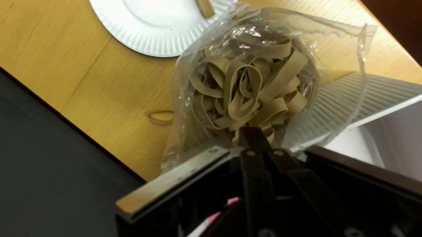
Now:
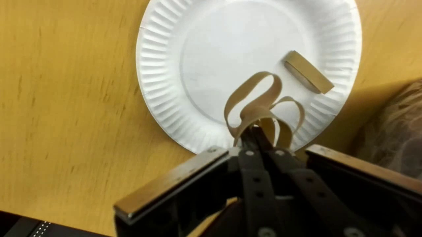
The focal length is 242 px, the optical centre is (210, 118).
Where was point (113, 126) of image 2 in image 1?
out of view
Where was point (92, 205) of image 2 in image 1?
[17, 45]
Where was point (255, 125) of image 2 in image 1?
moved
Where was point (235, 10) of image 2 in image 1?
out of view
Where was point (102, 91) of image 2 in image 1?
out of view
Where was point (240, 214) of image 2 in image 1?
on the gripper
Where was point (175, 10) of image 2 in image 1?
out of view
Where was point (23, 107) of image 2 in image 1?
out of view
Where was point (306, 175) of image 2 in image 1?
on the gripper
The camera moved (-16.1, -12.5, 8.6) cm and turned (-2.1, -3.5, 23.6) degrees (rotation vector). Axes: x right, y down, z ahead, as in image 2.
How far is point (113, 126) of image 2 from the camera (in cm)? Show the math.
Same point in image 1: out of view, so can't triangulate
Estimated depth ~ 29.0 cm
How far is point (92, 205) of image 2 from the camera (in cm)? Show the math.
Same point in image 1: (17, 45)
Lens distortion: small
Without the rotation = (17, 45) rotated by (2.1, 3.5, -23.6) degrees = (25, 117)
Shift in y = 117 - 205 = -88 px
Pixels from centre = 117 - 118 = -1 px
Depth = (focal length * move down - pixels from centre * move ahead) / shift = (242 * (-12.5) - (-1) * 8.6) / (-88) = (-3025 - (-8.6)) / (-88) = -3016.4 / (-88) = 34.3 cm
